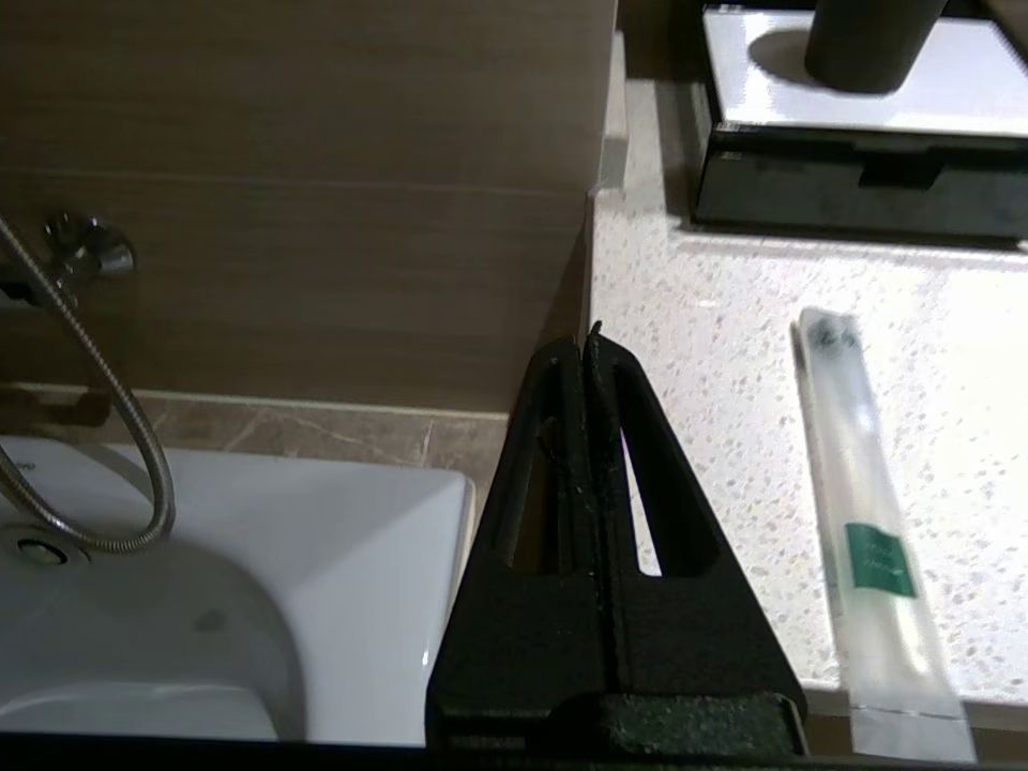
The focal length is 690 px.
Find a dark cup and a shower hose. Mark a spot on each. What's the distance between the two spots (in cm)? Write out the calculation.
Dark cup: pixel (868, 33), depth ≈ 38.3 cm
Shower hose: pixel (74, 531), depth ≈ 55.9 cm
Gap in the image plane ≈ 64.1 cm
Depth gap = 55.9 - 38.3 = 17.6 cm
Distance = √(gap in the image plane² + depth gap²) = √(64.1² + 17.6²) = 66.5 cm
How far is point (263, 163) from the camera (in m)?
0.464
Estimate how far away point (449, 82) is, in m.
0.413
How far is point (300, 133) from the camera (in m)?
0.445
